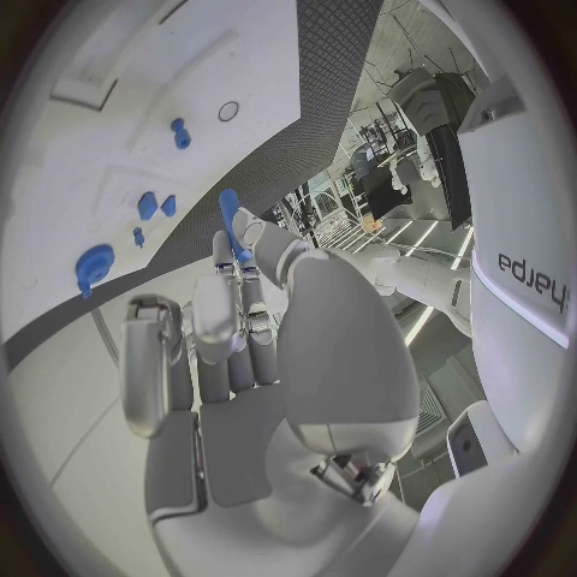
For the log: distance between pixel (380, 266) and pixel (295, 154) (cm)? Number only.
31.2
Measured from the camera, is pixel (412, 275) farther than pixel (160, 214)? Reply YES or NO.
YES
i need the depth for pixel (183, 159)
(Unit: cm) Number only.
13.7
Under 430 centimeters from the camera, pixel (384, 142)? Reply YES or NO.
YES
